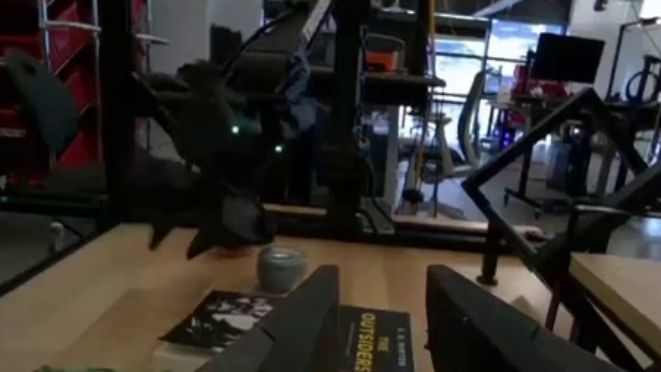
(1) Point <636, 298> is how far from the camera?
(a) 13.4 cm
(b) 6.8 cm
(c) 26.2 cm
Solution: (c)
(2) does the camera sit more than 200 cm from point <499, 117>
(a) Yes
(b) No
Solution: (a)
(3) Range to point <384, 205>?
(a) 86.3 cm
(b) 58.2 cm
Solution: (a)
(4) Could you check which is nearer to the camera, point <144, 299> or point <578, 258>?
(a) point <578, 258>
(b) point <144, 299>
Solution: (a)
